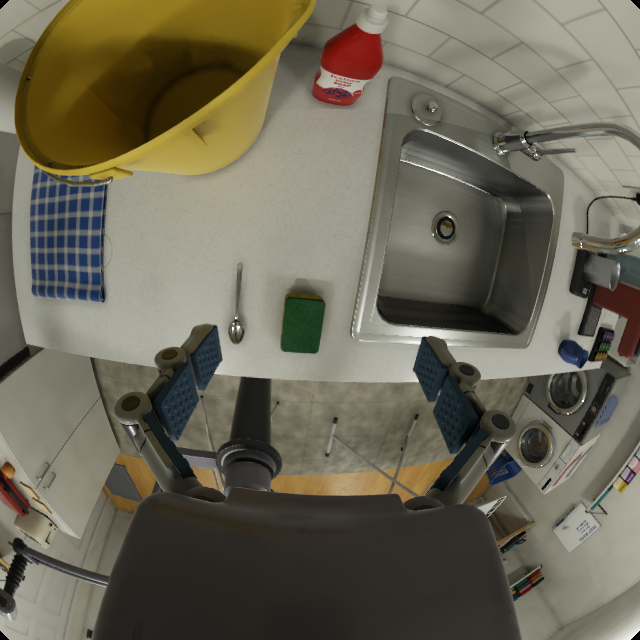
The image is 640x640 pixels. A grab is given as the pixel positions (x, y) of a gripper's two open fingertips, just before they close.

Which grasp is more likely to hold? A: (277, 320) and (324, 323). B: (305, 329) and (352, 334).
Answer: A

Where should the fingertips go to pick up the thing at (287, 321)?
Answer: [[276, 319], [325, 323]]

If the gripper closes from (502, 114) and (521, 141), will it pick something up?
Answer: No

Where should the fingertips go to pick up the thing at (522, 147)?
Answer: [[505, 130], [523, 156]]

